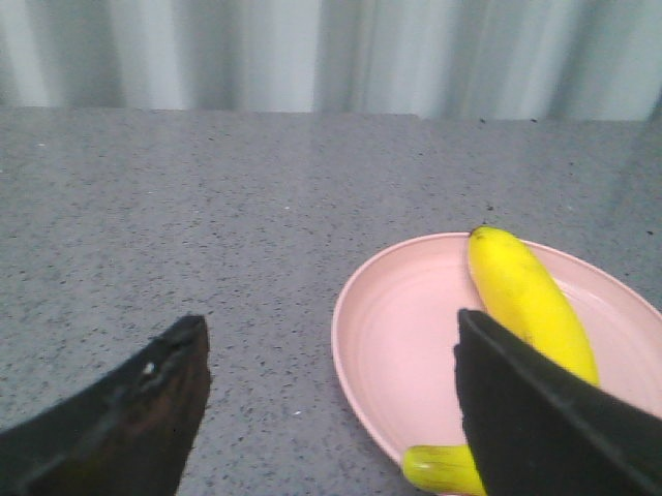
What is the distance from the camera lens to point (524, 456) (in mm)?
81

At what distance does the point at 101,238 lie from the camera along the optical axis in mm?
382

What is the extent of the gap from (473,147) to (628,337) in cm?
28.5

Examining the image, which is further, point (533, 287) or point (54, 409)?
point (533, 287)

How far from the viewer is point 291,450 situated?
25.5 centimetres

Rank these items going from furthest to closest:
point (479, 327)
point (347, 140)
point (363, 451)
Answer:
point (347, 140)
point (363, 451)
point (479, 327)

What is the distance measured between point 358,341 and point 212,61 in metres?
0.40

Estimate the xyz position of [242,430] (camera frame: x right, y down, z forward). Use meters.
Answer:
(-0.046, 0.104, 0.262)

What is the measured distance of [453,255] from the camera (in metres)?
0.36

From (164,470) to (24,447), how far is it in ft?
0.10

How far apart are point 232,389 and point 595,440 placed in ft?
0.80

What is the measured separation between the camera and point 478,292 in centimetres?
34.8

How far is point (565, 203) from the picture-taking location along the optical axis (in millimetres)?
466

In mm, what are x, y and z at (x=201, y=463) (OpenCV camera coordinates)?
(-63, 113, 247)

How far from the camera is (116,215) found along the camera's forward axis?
0.41 meters

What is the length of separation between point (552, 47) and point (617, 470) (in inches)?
24.03

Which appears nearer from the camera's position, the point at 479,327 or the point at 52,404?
the point at 479,327

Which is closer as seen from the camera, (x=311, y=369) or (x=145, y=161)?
(x=311, y=369)

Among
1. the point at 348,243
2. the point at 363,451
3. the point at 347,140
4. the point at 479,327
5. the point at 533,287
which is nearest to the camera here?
the point at 479,327

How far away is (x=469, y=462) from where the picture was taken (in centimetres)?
21.1

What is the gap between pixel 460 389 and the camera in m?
0.11

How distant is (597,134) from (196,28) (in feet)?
1.53

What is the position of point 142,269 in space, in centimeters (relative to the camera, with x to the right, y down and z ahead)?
(-13.2, 2.9, 35.8)
